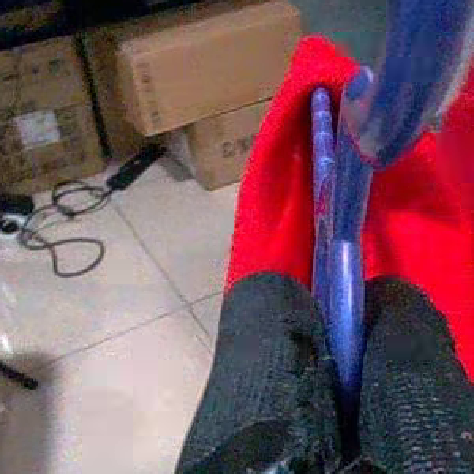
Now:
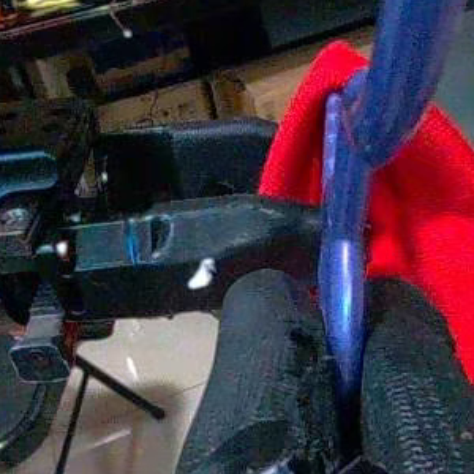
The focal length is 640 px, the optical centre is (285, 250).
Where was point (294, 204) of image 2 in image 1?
moved
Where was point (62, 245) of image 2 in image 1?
moved
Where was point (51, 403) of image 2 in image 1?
out of view
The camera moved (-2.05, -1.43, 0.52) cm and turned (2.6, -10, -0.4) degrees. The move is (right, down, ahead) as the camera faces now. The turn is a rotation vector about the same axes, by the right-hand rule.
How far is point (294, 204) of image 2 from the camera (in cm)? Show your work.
Same point in image 1: it moved, so can't triangulate
Estimated depth ≈ 13.2 cm
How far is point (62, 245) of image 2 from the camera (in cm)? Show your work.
Same point in image 1: it moved, so can't triangulate
Estimated depth ≈ 14.0 cm
